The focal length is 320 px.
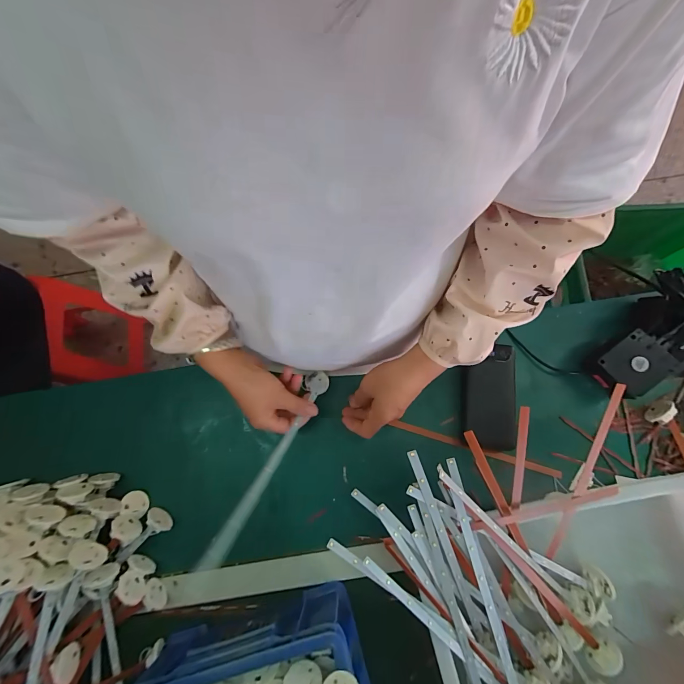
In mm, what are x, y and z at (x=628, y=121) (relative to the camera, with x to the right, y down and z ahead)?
(179, -138, 203)

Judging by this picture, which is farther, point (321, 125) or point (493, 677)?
point (493, 677)

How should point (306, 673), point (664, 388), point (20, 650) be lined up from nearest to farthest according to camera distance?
point (306, 673) < point (20, 650) < point (664, 388)

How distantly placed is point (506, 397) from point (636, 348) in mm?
188

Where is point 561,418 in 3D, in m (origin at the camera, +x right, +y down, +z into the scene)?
(0.334, 0.117, 0.494)

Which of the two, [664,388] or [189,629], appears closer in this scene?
[189,629]

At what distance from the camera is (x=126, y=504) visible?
0.464 meters

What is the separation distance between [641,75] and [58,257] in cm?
197.7

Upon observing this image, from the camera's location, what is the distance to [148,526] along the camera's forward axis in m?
0.452

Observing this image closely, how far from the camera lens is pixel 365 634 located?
17.86 inches

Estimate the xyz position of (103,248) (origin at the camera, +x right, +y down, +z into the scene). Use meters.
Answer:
(-0.230, -0.090, 0.313)

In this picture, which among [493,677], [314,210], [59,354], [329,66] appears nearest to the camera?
[329,66]

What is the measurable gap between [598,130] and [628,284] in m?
1.464

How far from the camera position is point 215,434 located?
0.513m

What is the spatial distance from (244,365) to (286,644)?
11.93 inches

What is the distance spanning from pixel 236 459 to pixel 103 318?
1257 millimetres

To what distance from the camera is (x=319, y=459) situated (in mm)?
498

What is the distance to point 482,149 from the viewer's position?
17.0 centimetres

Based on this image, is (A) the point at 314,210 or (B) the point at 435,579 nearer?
(A) the point at 314,210

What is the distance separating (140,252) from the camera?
0.332m

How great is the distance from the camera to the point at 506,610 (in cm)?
36.4

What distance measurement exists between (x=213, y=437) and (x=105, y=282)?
0.917 feet

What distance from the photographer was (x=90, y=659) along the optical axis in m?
0.425
